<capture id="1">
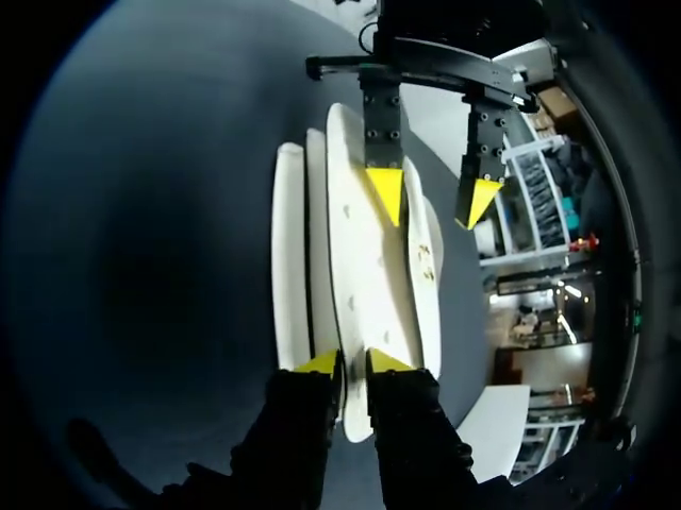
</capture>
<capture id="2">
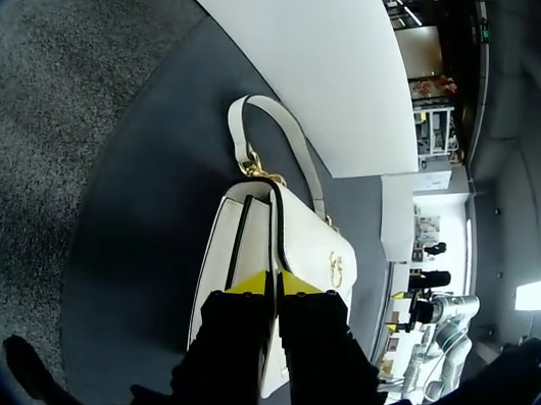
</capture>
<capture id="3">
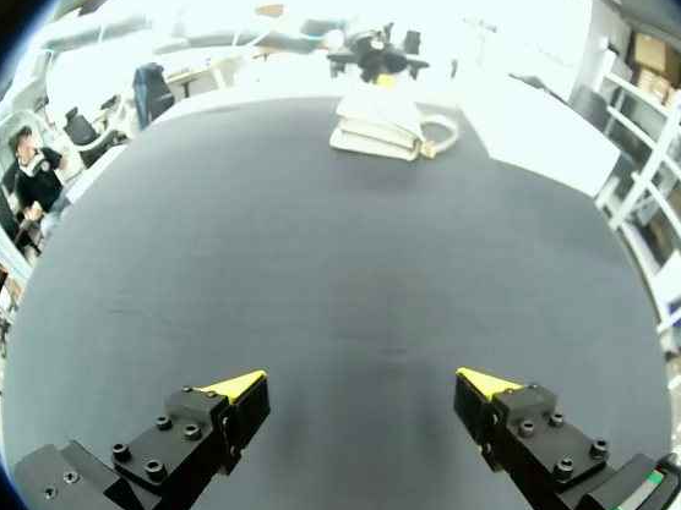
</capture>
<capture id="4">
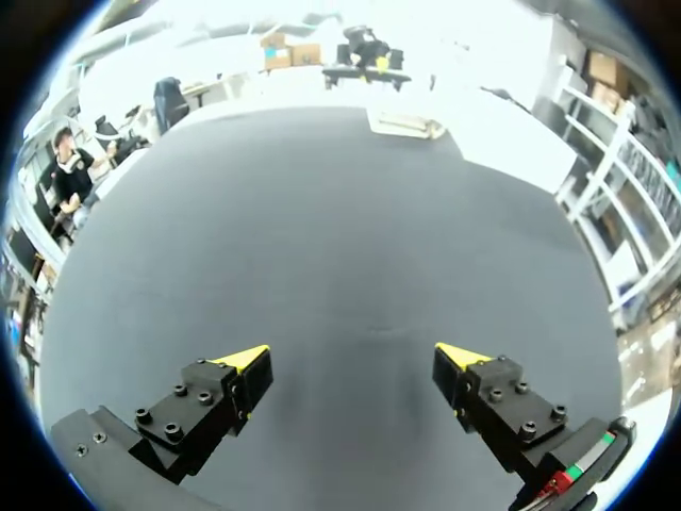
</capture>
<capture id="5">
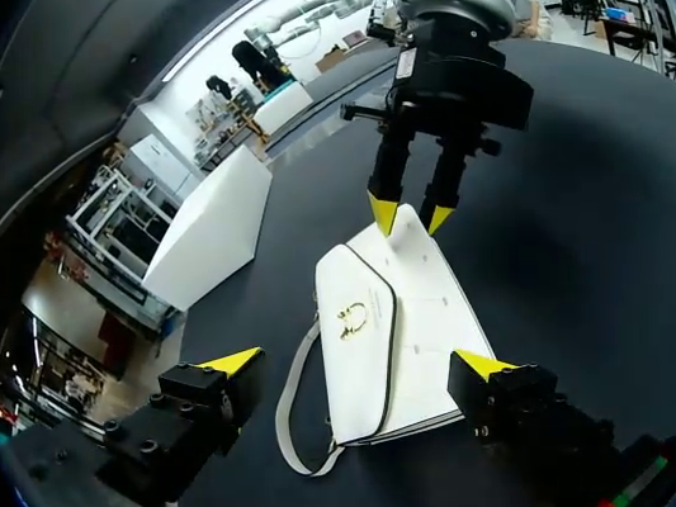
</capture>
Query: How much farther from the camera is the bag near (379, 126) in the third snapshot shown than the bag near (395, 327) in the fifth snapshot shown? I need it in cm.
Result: 16.9 cm
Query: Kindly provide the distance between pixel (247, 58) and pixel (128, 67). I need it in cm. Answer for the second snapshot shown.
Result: about 13.3 cm
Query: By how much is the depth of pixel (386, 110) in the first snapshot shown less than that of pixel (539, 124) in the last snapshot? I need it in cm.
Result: 18.9 cm
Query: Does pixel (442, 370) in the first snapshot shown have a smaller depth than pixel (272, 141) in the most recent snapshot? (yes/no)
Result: yes
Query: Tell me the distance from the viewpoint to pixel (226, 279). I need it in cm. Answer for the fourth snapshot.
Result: about 22.4 cm
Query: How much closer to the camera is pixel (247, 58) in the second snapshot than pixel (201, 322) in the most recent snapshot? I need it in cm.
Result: 34.5 cm
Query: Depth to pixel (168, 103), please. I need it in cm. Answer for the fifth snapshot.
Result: about 393.4 cm
